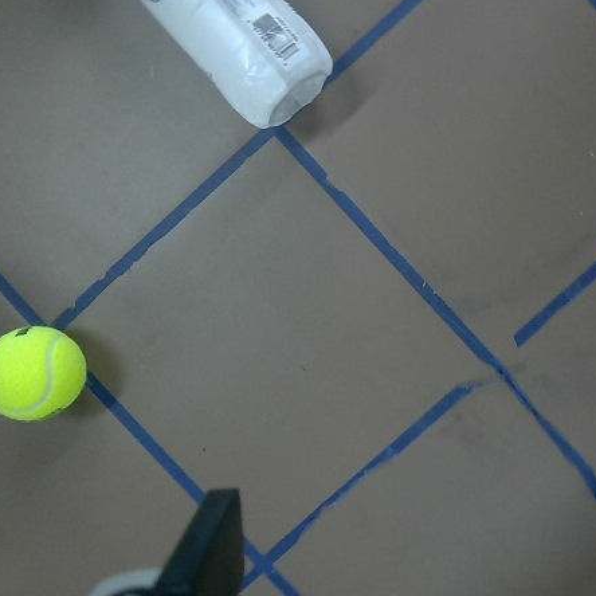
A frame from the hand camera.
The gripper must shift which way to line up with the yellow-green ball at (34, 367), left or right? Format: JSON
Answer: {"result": "left"}
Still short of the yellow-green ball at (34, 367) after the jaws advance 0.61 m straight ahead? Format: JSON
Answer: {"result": false}
